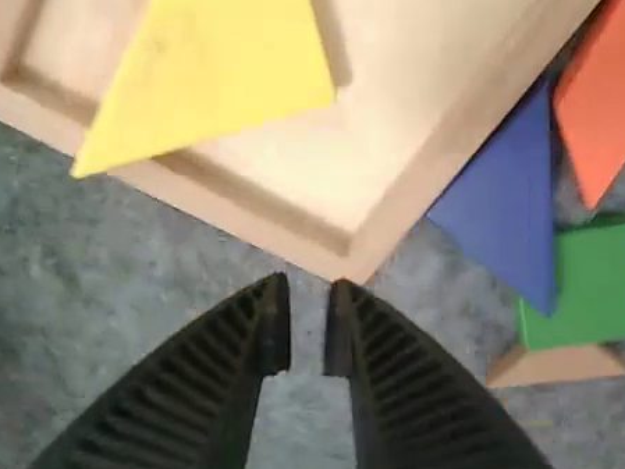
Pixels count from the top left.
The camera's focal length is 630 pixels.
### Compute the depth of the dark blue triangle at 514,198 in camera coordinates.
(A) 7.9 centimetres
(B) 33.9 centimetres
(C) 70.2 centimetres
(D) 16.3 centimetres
D

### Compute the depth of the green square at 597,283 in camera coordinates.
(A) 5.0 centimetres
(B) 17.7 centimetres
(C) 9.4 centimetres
B

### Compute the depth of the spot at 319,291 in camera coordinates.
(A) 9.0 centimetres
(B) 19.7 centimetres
B

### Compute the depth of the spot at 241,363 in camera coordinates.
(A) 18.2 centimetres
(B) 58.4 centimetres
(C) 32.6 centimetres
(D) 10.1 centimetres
D

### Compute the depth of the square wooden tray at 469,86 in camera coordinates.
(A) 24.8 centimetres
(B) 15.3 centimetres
B

